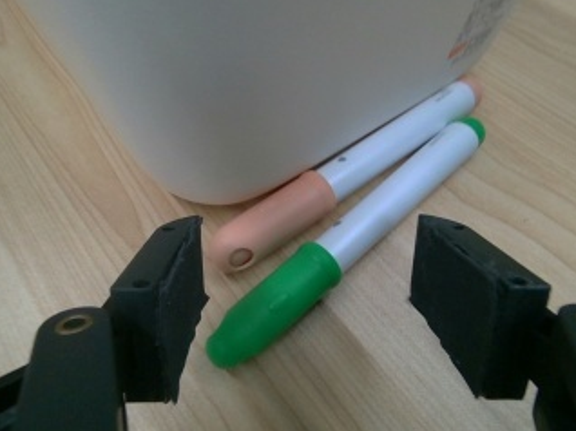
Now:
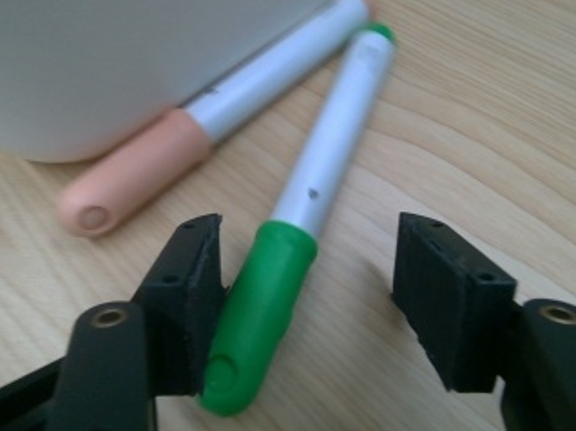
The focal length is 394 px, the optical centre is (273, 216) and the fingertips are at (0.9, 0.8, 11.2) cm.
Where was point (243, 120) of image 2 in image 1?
[361, 184]
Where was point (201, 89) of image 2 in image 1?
[333, 155]
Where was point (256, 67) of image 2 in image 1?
[377, 140]
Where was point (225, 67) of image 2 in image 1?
[355, 137]
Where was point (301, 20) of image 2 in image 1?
[419, 103]
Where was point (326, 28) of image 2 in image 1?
[436, 111]
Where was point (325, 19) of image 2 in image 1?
[436, 103]
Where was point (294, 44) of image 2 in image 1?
[409, 123]
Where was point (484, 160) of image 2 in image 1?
[573, 247]
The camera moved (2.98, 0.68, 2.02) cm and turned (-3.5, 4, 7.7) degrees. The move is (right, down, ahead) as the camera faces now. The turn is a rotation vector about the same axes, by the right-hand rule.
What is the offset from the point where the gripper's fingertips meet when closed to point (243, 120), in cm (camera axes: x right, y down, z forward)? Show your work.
Same point in image 1: (361, 184)
Lens distortion: small
Without the rotation = (361, 184) rotated by (3.5, -4, -7.7) degrees = (327, 151)
Shift in x = 327 − 243 = 84 px
Pixels from centre = 327 − 273 = 54 px
Depth = (focal length × move right − pixels from centre × move ahead) ÷ shift = (394 × 2.98 − 54 × 2.02) ÷ 84 = (1174.12 − 109.08) ÷ 84 = 1065.04 ÷ 84 = 12.7 cm
Right of the camera = (x − centre x) × depth ÷ focal length = (243 − 273) × 12.7 ÷ 394 = -1.0 cm
Down from the camera = (y − centre y) × depth ÷ focal length = (120 − 216) × 12.7 ÷ 394 = -3.1 cm
Offset = (right, down, depth) − fingertips = (-1.0, -3.1, 12.7) − (0.9, 0.8, 11.2) = (-1.9, -3.9, 1.5) cm
Would closing now pinch that exact spot? no
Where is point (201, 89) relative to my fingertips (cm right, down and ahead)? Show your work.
Same point in image 1: (333, 155)
Lens distortion: small
Without the rotation = (333, 155) rotated by (3.5, -4, -7.7) degrees = (295, 125)
Shift in x = 295 − 201 = 94 px
Pixels from centre = 295 − 273 = 22 px
Depth = (focal length × move right − pixels from centre × move ahead) ÷ shift = (394 × 2.98 − 22 × 2.02) ÷ 94 = (1174.12 − 44.44) ÷ 94 = 1129.68 ÷ 94 = 12.0 cm
Right of the camera = (x − centre x) × depth ÷ focal length = (201 − 273) × 12.0 ÷ 394 = -2.2 cm
Down from the camera = (y − centre y) × depth ÷ focal length = (89 − 216) × 12.0 ÷ 394 = -3.9 cm
Offset = (right, down, depth) − fingertips = (-2.2, -3.9, 12.0) − (0.9, 0.8, 11.2) = (-3.1, -4.7, 0.8) cm
Would closing now pinch that exact spot? no
